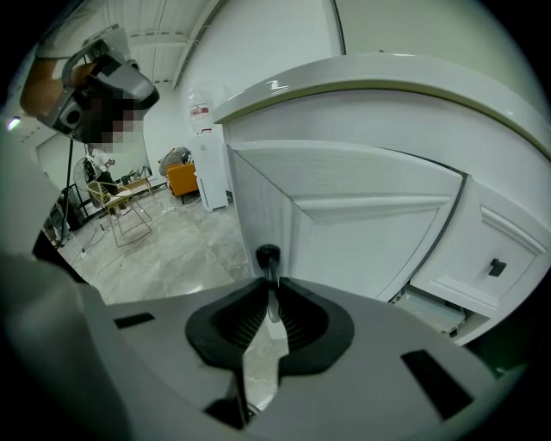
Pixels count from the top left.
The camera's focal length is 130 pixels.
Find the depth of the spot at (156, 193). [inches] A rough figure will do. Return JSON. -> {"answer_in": 100}
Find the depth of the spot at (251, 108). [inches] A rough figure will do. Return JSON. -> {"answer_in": 11}
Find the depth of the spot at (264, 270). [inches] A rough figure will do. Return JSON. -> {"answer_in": 4}
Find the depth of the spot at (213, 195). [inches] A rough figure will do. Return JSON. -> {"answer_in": 56}
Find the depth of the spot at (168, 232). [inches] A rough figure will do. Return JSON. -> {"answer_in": 44}
